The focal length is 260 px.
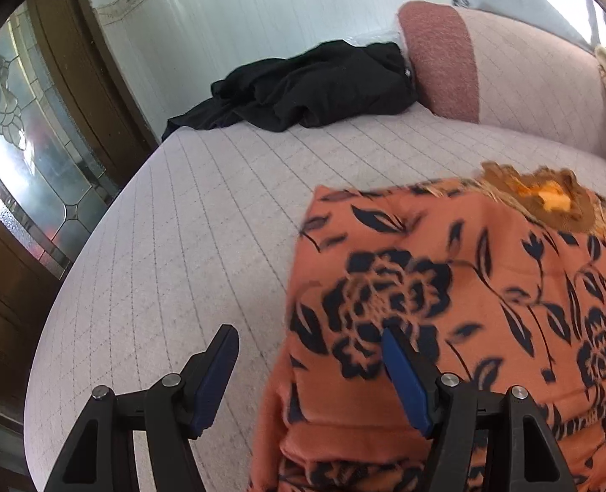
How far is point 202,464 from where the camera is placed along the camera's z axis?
0.338ft

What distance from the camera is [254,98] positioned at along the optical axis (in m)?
0.374

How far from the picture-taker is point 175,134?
45.4 centimetres

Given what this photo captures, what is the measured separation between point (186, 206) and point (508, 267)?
1.013ft

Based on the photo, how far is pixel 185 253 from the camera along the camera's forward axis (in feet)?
0.739

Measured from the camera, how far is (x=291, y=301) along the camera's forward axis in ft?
0.458

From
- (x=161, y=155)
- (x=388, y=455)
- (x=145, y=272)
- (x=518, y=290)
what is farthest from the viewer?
(x=161, y=155)

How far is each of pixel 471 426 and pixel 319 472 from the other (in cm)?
6.8

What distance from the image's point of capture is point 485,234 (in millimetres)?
130

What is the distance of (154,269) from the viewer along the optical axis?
0.733 feet

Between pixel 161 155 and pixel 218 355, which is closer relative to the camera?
pixel 218 355

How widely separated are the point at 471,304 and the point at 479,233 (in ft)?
0.146

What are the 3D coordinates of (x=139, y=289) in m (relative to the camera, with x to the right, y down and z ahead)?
(-0.156, 0.039, 0.211)

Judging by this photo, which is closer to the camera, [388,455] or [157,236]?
[388,455]

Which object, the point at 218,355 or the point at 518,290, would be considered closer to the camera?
the point at 218,355

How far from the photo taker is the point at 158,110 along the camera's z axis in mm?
757

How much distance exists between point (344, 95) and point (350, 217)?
21.1cm

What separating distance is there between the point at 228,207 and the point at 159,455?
0.235 m

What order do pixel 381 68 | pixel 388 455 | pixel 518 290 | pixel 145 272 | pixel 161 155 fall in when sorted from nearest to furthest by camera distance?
pixel 388 455, pixel 518 290, pixel 145 272, pixel 381 68, pixel 161 155

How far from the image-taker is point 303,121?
1.053 feet

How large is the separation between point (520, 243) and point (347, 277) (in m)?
0.119

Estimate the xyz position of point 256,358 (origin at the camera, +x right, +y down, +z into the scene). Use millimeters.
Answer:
(-29, 68, 146)

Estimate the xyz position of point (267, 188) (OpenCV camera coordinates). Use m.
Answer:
(-0.037, -0.059, 0.259)
